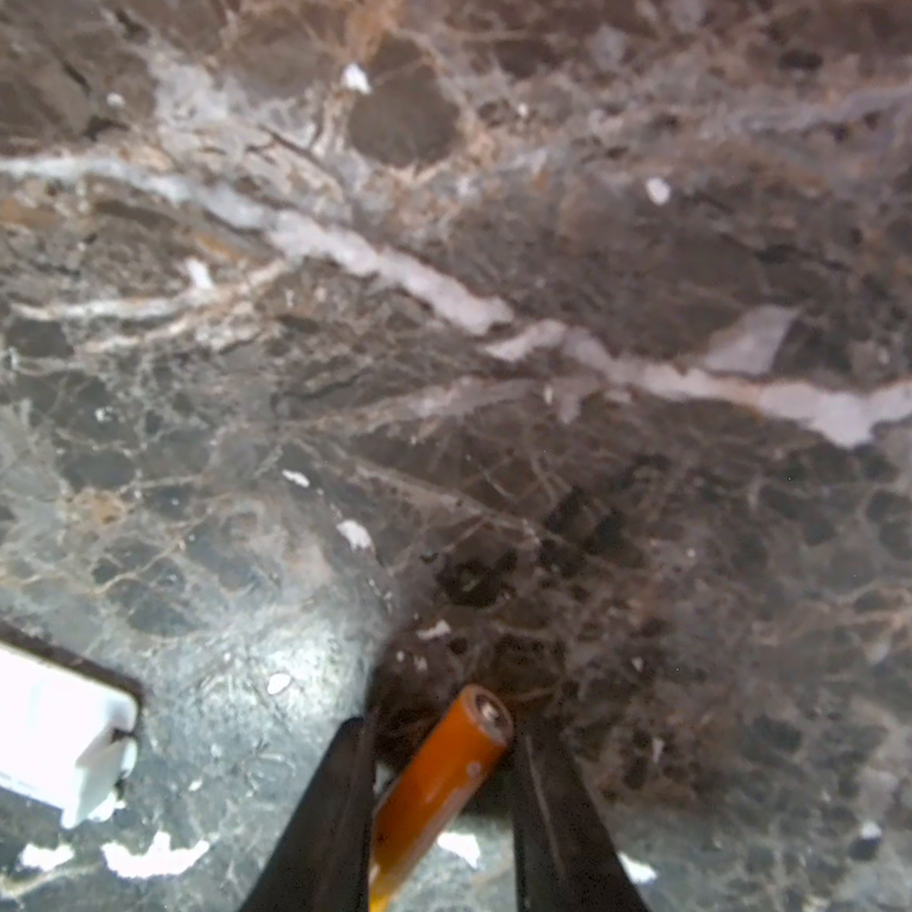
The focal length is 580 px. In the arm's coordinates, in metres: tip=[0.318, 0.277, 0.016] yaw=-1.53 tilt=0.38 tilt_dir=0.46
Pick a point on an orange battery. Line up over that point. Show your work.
Orange battery: pixel (437, 784)
Going straight down, the gripper lands at: (431, 747)
Error right in the picture ≈ 0.002 m
Error up in the picture ≈ -0.004 m
Picture right, in the arm's axes = (cos(yaw), sin(yaw)) = (cos(-1.53), sin(-1.53)) = (0.041, -0.999)
Picture up, in the arm's axes = (-sin(yaw), cos(yaw)) = (0.999, 0.041)
Move = error right × picture right + error up × picture up = 0.002 × (0.041, -0.999) + (-0.004) × (0.999, 0.041) = (-0.004, -0.002) m
Goal = tip + move = (0.318, 0.277) + (-0.004, -0.002) = (0.314, 0.275) m
Length of the move = √((-0.004)² + (-0.002)²) = 0.004 m
Lined up before the move (within 0.02 m)? 0.004 < 0.02, so yes
